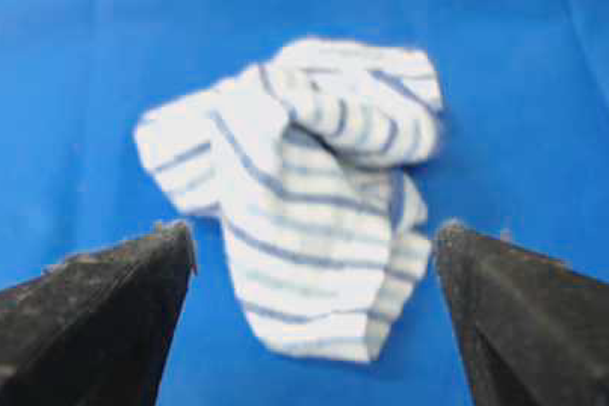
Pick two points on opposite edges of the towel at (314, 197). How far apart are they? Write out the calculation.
Actual size: about 12.3 cm
Edge pixels: (159, 185), (425, 207)
Size in the image = sqrt((425 - 159)^2 + (207 - 185)^2) = 267 px
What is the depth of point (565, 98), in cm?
53.5
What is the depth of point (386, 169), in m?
0.447
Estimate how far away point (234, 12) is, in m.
0.584
